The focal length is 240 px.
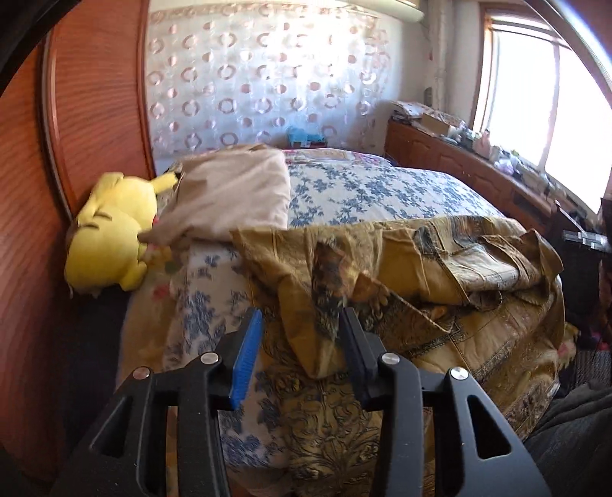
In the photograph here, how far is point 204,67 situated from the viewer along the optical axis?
1347mm

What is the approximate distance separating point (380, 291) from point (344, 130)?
7.464 feet

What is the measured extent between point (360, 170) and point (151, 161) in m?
1.13

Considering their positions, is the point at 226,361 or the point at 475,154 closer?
the point at 226,361

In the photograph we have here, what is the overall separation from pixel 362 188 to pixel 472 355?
1.065 ft

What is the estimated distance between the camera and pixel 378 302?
0.464 ft

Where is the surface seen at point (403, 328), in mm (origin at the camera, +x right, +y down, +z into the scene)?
(68, 46, 142)

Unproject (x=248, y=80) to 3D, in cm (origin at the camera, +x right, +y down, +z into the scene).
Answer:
(-44.5, -150.4, 153.8)

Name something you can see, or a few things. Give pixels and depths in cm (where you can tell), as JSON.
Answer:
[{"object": "yellow plush toy", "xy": [111, 229], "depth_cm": 42.6}, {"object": "bed", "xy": [375, 187], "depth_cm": 41.0}, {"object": "beige pillow", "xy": [229, 199], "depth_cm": 27.2}, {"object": "wooden wardrobe", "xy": [46, 190]}, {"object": "gold-brown patterned garment", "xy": [420, 275], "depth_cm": 19.4}]

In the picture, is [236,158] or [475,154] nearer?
[236,158]

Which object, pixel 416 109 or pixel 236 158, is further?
pixel 416 109

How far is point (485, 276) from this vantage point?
0.649 ft

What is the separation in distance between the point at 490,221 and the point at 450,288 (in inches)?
10.29

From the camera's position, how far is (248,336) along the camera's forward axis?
0.291ft

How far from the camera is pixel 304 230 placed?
0.23 metres

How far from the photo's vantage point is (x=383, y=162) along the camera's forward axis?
1460mm

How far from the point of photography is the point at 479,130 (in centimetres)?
140.3

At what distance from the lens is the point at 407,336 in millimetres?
142
